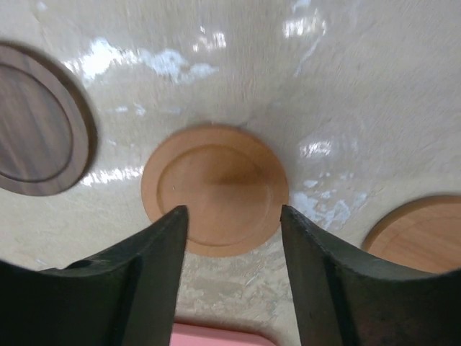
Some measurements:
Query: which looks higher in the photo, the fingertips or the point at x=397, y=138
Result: The point at x=397, y=138 is higher in the photo.
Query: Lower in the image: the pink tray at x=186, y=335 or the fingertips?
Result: In the image, the pink tray at x=186, y=335 appears lower than the fingertips.
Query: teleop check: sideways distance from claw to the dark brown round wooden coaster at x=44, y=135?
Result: Estimate: 109 mm to the left.
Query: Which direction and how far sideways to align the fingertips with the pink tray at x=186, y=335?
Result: Roughly 39 mm to the left for the pink tray.
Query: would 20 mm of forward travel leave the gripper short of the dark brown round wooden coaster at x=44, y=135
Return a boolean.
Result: true
